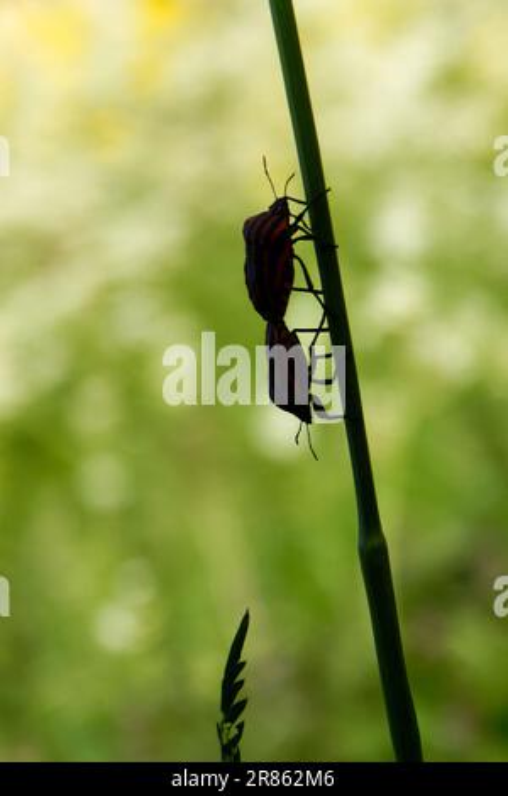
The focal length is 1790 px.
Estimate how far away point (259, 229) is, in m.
0.153
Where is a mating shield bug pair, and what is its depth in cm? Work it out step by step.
Location: (278, 292)
Edge pixels: (265, 160), (312, 451)
Size in pixels = √((312 − 265)² + (451 − 160)²) = 295 px
Real size ≈ 2.5 cm
Depth = focal length × real size ÷ size in pixels = 1790 × 2.5 ÷ 295 = 15.2 cm
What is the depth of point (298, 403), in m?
0.161
